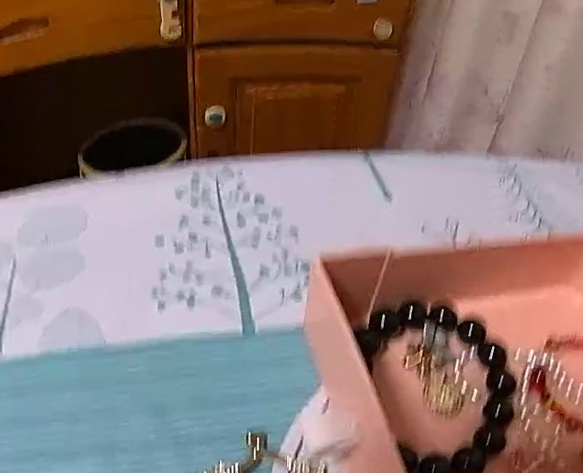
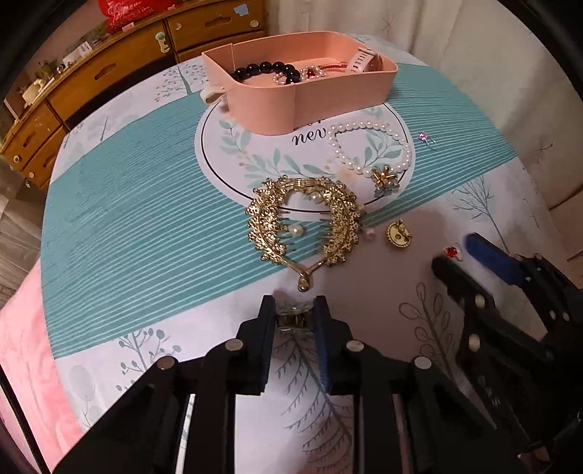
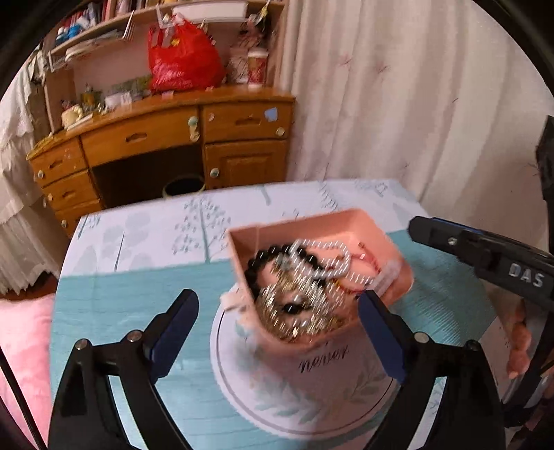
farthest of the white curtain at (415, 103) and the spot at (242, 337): the white curtain at (415, 103)
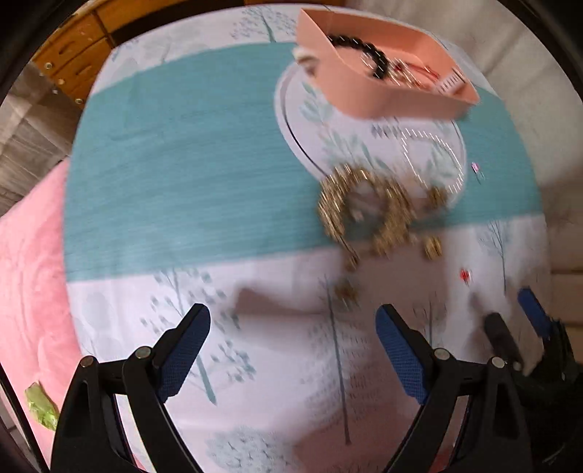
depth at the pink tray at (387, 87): 0.120 m
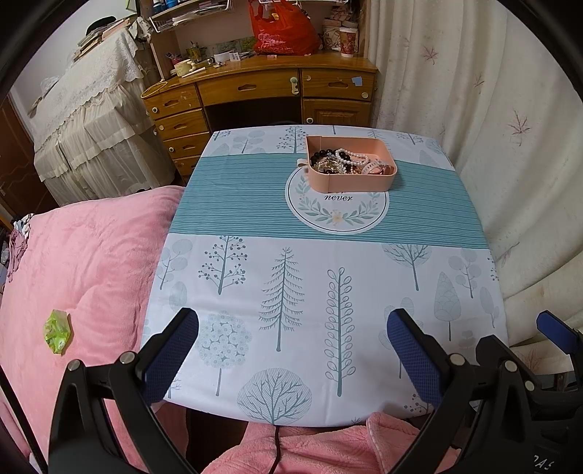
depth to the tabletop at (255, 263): 0.358 m
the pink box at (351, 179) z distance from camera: 0.385 m
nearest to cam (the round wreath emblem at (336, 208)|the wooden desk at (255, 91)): the round wreath emblem
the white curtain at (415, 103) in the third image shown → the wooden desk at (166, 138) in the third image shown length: 0.766 m
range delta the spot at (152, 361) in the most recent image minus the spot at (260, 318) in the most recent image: -0.249 m
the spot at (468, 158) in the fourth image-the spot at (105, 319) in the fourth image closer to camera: the spot at (105, 319) in the fourth image
